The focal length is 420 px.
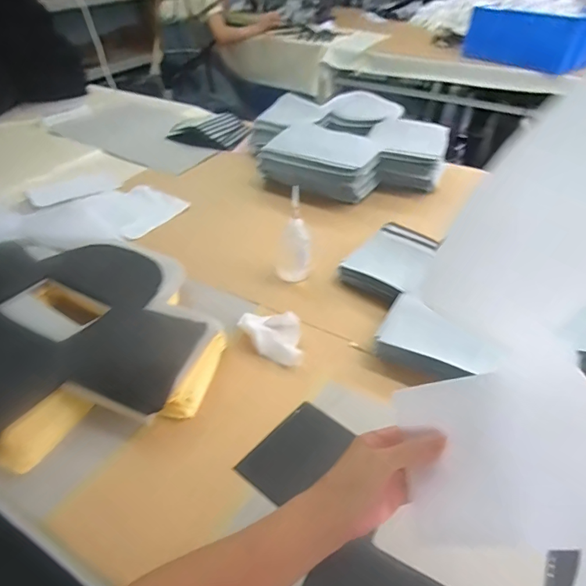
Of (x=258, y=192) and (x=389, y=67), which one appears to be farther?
(x=389, y=67)

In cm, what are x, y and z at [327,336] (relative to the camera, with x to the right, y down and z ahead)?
(5.7, 7.6, 69.4)

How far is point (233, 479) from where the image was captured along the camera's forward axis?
499 millimetres

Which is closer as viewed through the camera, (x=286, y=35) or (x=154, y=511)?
(x=154, y=511)

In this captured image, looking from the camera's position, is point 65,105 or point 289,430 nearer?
point 289,430

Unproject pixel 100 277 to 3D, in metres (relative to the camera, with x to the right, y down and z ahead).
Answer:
(-0.370, -0.028, 0.791)

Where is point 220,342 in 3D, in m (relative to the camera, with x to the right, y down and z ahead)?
(-0.113, 0.079, 0.639)

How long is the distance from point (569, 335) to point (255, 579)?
0.325 meters

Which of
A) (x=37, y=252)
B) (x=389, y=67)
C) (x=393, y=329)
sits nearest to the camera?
(x=393, y=329)

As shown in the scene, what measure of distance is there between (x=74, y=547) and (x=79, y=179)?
859 mm

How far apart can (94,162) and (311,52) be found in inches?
60.26

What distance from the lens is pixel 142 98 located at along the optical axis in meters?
1.426

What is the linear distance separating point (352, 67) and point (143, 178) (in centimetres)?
147.8

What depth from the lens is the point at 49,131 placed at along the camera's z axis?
125.4 cm

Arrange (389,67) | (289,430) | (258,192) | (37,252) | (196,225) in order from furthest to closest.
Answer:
(389,67)
(258,192)
(196,225)
(37,252)
(289,430)

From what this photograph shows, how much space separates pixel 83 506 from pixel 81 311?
0.403 m

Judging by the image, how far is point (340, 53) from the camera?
2204 millimetres

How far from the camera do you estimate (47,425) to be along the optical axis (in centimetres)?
50.5

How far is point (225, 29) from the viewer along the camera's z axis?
2.218 metres

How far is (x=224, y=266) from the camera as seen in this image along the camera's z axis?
41.75 inches

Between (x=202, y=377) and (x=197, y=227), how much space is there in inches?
20.51

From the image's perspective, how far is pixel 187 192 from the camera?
111.7 cm

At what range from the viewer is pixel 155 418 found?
1.741ft
